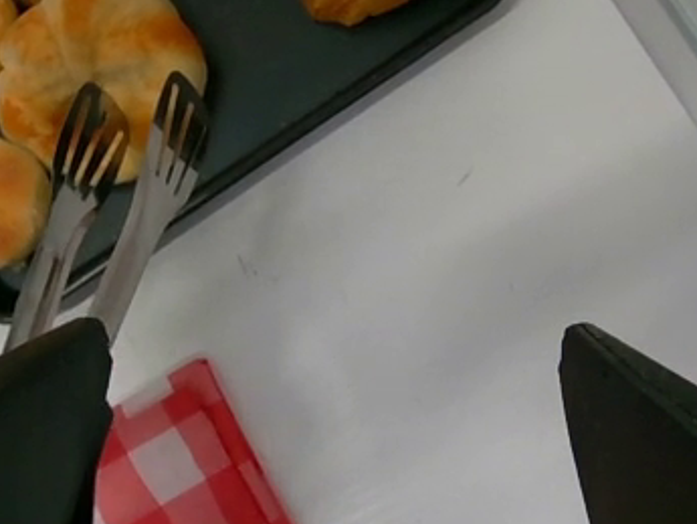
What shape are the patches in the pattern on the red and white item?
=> Squares
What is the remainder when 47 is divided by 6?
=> Five
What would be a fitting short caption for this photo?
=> Picking up fresh baked goods
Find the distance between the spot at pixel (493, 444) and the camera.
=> It's roughly 0.388 meters from the lens.
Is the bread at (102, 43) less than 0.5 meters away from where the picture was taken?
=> yes
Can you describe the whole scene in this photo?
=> Golden-brown baked goods sit on a dark tray at the upper left of a white surface. Metal tongs with fork-like ends reach over one of them, and a red and white checked item lies near the bottom. Dark gripper fingers show at the left and right edges.
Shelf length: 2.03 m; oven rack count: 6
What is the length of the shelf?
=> The shelf is 2.03 m long.
